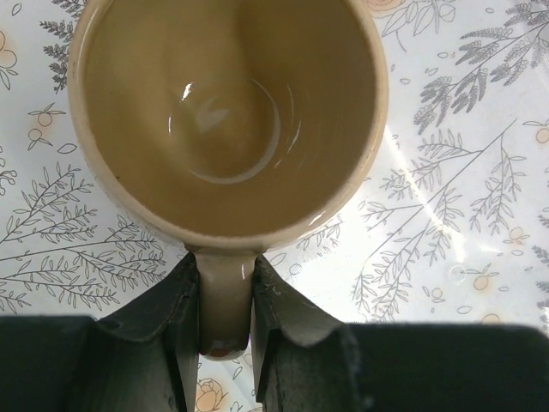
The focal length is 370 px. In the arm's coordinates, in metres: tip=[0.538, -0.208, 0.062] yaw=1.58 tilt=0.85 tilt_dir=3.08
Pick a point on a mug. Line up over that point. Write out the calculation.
Mug: at (227, 90)
Where the gripper would land: (225, 256)
Gap right in the image ≈ 0.003 m
Gap up in the image ≈ 0.070 m
Image right, in the arm's axes = (cos(yaw), sin(yaw)) = (cos(1.58), sin(1.58)) = (-0.009, 1.000)
Image up, in the arm's axes = (-sin(yaw), cos(yaw)) = (-1.000, -0.009)
Move = gap right · image right + gap up · image up = 0.003 · (-0.009, 1.000) + 0.070 · (-1.000, -0.009) = (-0.070, 0.002) m
New position = tip + move = (0.538, -0.208) + (-0.070, 0.002) = (0.468, -0.206) m
Length of the move = √((-0.070)² + 0.002²) = 0.070 m
Already lined up (within 0.02 m)? 0.070 ≥ 0.02, so no
